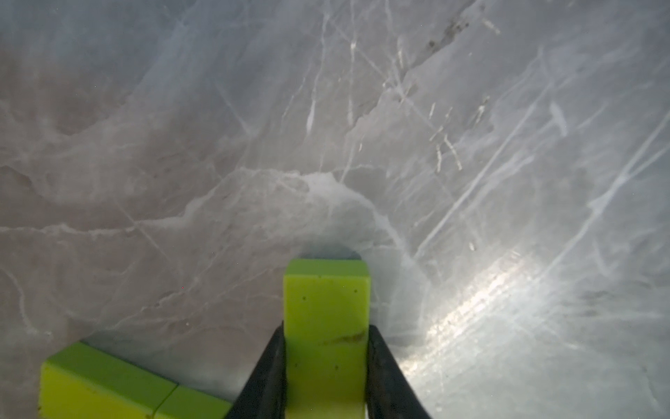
the lime-green brick at (x=187, y=403) left/right of gripper: left
vertical end effector jog to the lime-green brick at (x=187, y=403) in wrist frame: down by 0.033 m
TCP correction for the lime-green block at (x=326, y=287): left by 0.000 m; up by 0.029 m
